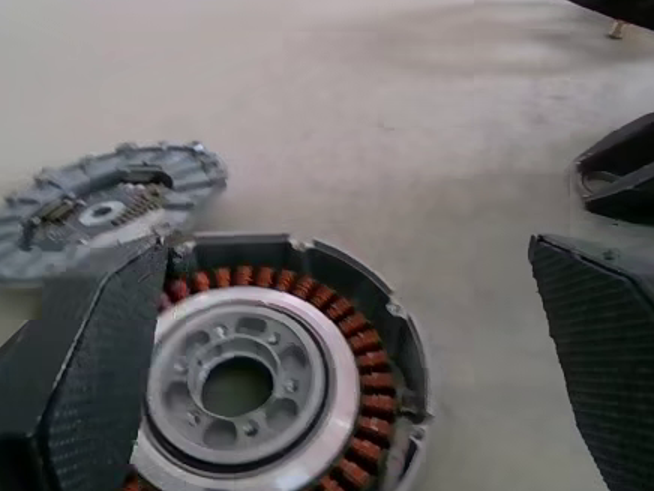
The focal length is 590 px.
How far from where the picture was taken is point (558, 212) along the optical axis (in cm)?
21.5

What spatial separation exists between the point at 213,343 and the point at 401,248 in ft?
0.27

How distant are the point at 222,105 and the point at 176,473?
178 mm

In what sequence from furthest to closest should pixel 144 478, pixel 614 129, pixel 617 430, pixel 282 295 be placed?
1. pixel 614 129
2. pixel 282 295
3. pixel 144 478
4. pixel 617 430

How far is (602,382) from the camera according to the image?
3.31 inches

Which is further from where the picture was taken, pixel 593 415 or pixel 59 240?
pixel 59 240

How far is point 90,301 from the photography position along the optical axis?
0.07m

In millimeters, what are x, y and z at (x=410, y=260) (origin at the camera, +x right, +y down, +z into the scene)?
(27, 5, 197)

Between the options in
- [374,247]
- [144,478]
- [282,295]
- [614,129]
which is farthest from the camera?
[614,129]

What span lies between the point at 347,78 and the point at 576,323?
0.21 meters

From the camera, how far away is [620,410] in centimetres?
8.0

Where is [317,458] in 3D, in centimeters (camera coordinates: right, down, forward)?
(-0.2, 4.5, 12.7)

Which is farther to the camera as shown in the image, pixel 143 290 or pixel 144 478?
pixel 144 478

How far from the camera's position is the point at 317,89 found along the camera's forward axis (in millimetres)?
273

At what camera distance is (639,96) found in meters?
0.27

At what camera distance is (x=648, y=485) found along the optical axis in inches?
2.94

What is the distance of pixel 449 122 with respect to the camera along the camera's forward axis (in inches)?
10.00

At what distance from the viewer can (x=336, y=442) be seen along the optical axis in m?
0.13

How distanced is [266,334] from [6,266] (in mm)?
78

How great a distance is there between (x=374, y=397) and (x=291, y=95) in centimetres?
16.8

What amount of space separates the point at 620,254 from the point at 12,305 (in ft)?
0.55

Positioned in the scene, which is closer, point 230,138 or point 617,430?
point 617,430

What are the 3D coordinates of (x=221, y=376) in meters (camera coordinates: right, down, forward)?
(-0.026, 0.032, 0.148)
